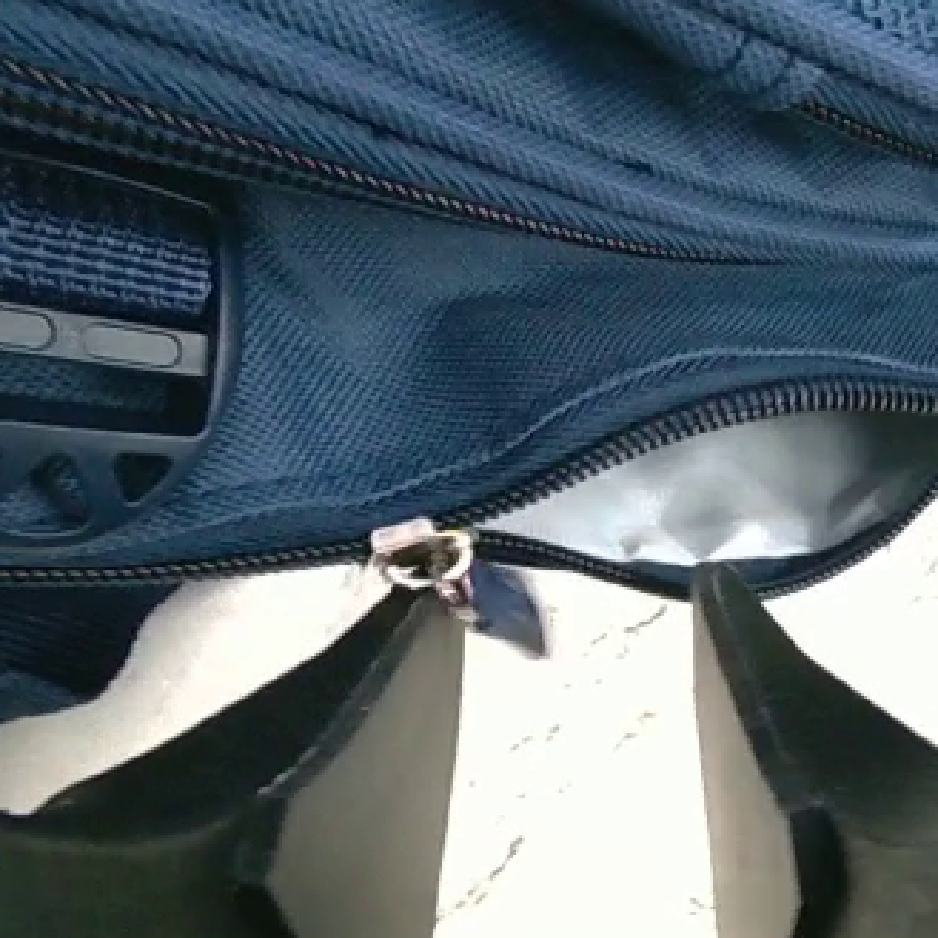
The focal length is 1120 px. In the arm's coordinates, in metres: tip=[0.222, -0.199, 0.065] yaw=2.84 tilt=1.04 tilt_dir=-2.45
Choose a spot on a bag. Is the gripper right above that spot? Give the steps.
Bag: pixel (369, 75)
Going straight down, the gripper lands at: (364, 544)
Error right in the picture: about -0.044 m
Error up in the picture: about 0.054 m
Picture right, in the arm's axes = (cos(yaw), sin(yaw)) = (cos(2.84), sin(2.84)) = (-0.955, 0.297)
Picture up, in the arm's axes = (-sin(yaw), cos(yaw)) = (-0.297, -0.955)
Move = error right * picture right + error up * picture up = -0.044 * (-0.955, 0.297) + 0.054 * (-0.297, -0.955) = (0.026, -0.065) m
New position = tip + move = (0.222, -0.199) + (0.026, -0.065) = (0.248, -0.264) m
Length of the move = sqrt(0.026^2 + (-0.065)^2) = 0.070 m
Lined up (within 0.02 m)? 0.070 >= 0.02, so no
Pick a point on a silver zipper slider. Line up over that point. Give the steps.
Silver zipper slider: pixel (420, 554)
Going straight down, the gripper lands at: (364, 544)
Error right in the picture: about -0.017 m, ignoring height (the point only appears right of the landing spot because of the viewpoint)
Error up in the picture: about 0.005 m
Picture right, in the arm's axes = (cos(yaw), sin(yaw)) = (cos(2.84), sin(2.84)) = (-0.955, 0.297)
Picture up, in the arm's axes = (-sin(yaw), cos(yaw)) = (-0.297, -0.955)
Move = error right * picture right + error up * picture up = -0.017 * (-0.955, 0.297) + 0.005 * (-0.297, -0.955) = (0.015, -0.010) m
New position = tip + move = (0.222, -0.199) + (0.015, -0.010) = (0.237, -0.209) m
Length of the move = sqrt(0.015^2 + (-0.010)^2) = 0.018 m
Lined up to begin with (within 0.02 m)? 0.018 < 0.02, so yes
